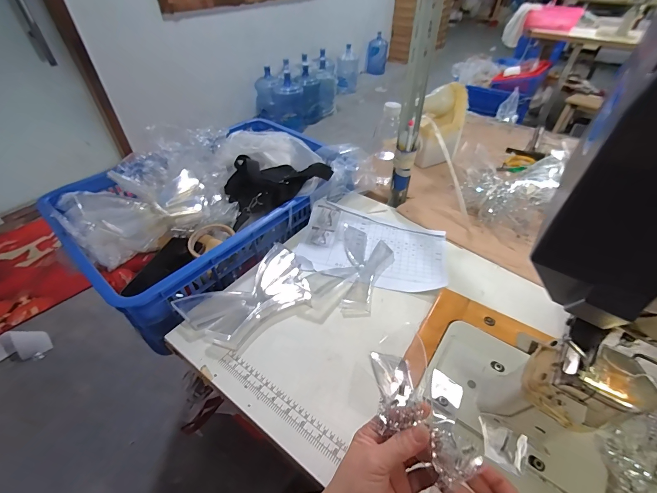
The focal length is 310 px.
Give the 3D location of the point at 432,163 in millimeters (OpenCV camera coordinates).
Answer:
(290, -233, 866)

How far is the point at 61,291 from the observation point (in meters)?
1.367

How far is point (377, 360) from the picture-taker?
1.496 ft

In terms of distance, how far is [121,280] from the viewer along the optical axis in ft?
1.788

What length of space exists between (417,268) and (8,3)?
5.854 ft

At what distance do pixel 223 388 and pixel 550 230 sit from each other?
0.423 m

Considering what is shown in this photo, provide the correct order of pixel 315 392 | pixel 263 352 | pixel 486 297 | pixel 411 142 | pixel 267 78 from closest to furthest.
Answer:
pixel 315 392
pixel 263 352
pixel 486 297
pixel 411 142
pixel 267 78

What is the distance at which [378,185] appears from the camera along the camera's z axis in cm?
79.7

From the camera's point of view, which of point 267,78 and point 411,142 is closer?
point 411,142

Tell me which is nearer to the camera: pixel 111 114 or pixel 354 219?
pixel 354 219

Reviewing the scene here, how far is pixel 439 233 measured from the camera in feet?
2.170

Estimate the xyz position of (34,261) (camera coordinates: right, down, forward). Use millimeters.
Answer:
(-1407, 72, 1485)

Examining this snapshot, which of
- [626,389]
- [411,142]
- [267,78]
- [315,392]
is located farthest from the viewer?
[267,78]

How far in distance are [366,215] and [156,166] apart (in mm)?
484

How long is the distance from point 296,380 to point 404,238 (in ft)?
1.187

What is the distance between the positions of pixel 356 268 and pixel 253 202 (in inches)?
9.88

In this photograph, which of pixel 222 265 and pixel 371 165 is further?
pixel 371 165

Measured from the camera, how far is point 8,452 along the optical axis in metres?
0.972

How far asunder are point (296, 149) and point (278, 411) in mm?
580

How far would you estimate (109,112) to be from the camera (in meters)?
1.704

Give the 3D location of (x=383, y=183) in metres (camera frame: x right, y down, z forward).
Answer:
(0.145, -0.167, 0.817)

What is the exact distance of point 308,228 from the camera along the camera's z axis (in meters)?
0.674

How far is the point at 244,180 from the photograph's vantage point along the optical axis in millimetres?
627
